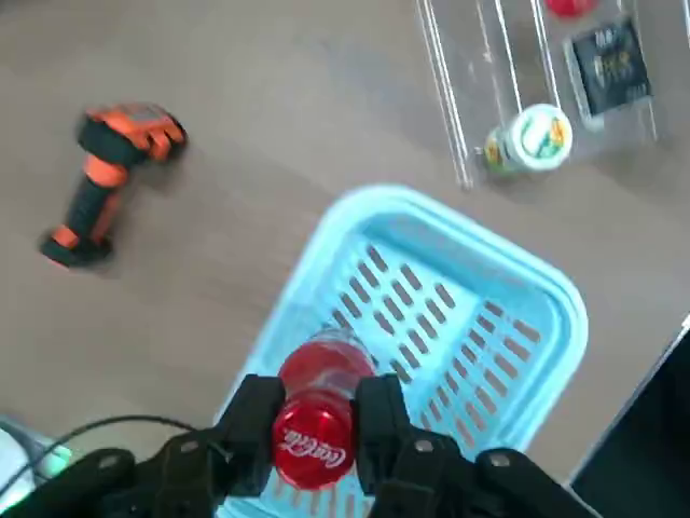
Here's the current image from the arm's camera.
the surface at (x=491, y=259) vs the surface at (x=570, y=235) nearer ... The surface at (x=491, y=259).
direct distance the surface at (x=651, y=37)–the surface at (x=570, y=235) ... 23.6 centimetres.
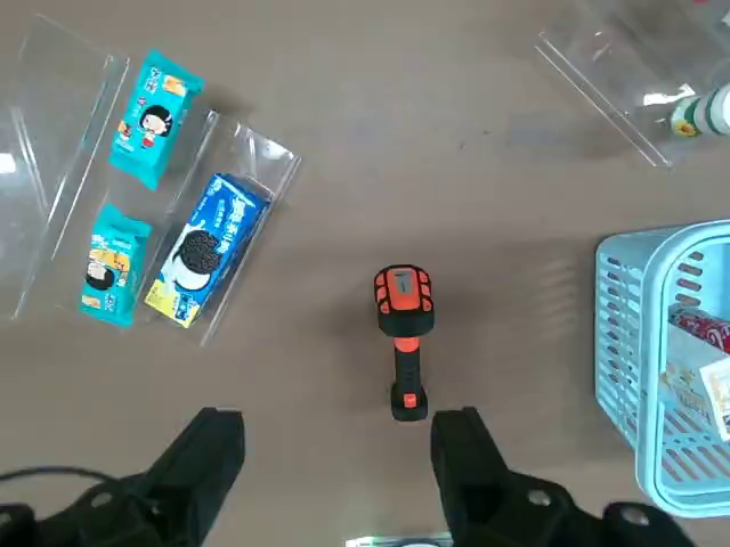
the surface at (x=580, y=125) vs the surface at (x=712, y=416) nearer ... The surface at (x=712, y=416).
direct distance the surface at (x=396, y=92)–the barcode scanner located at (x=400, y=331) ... 29.2 centimetres.
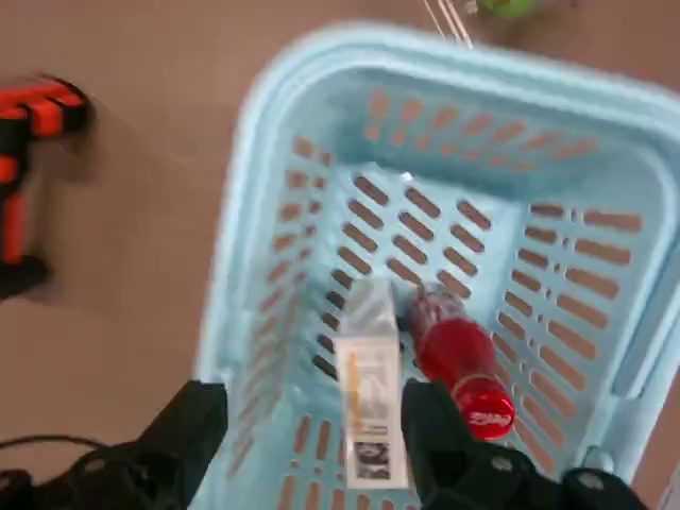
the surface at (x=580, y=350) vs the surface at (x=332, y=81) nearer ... The surface at (x=332, y=81).
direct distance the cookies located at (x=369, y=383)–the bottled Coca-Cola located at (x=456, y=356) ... 5.7 centimetres.
